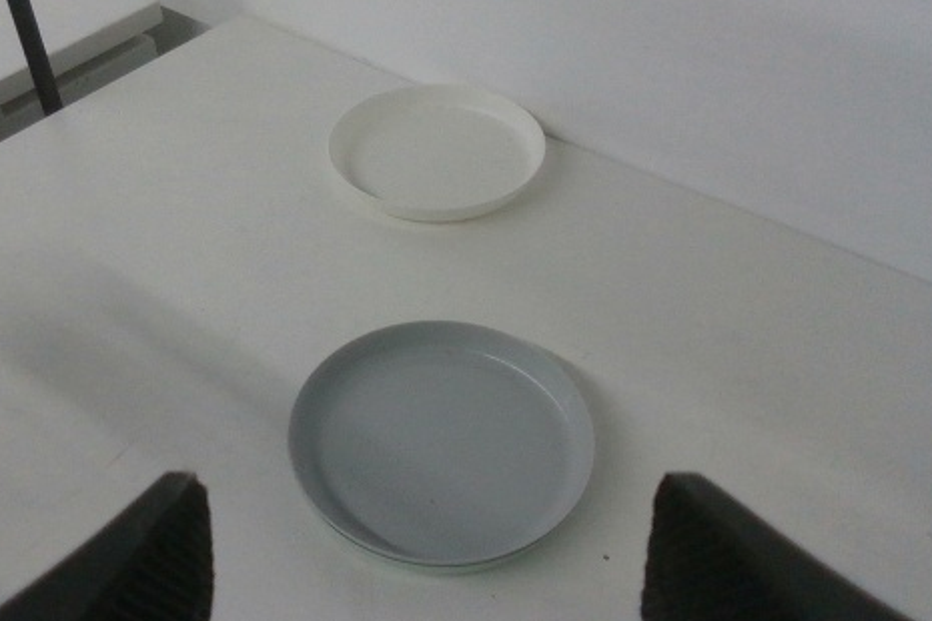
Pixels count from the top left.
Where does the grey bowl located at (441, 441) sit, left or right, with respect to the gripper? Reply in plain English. Compared with the jaws, the grey bowl located at (441, 441) is off to the right.
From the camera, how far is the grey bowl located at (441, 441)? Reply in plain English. Relative to the camera, the grey bowl located at (441, 441) sits at a depth of 56.0 cm.
